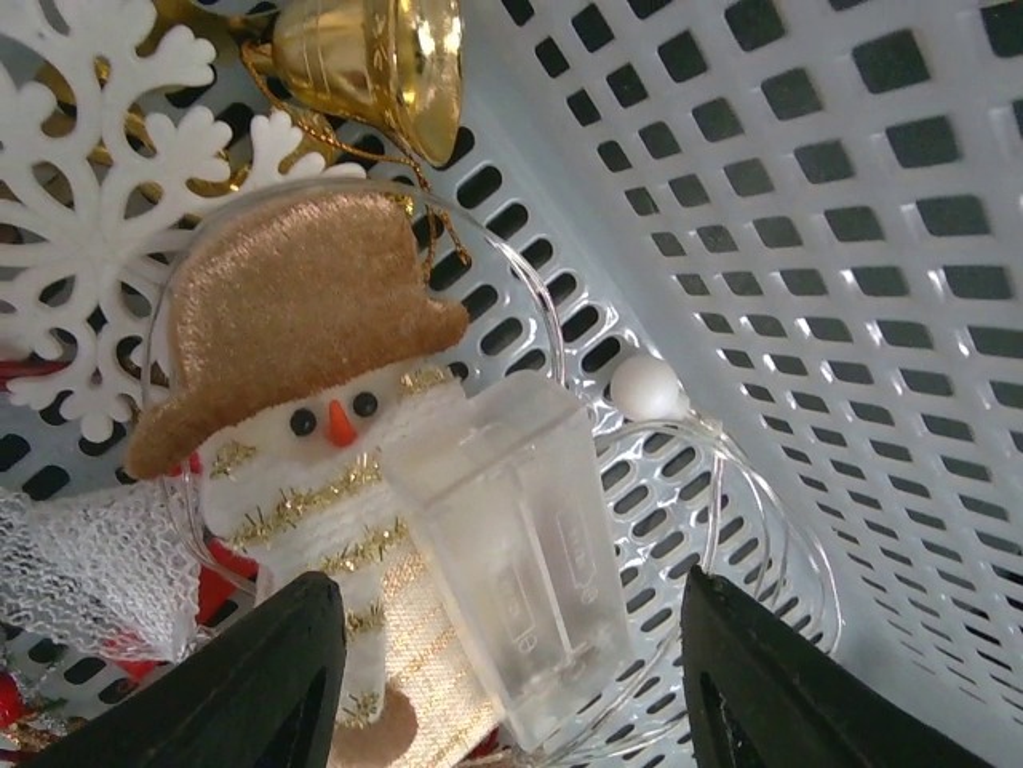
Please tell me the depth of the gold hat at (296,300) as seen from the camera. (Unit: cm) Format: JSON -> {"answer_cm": 10.2}
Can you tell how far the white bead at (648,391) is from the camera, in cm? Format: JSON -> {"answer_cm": 14.1}
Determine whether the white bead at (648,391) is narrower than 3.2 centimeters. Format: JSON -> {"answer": true}
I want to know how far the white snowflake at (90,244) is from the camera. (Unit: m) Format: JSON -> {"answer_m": 0.100}
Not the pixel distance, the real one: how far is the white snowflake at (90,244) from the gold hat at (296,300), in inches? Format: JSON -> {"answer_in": 1.3}
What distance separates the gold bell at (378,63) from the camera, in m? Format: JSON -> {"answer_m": 0.098}
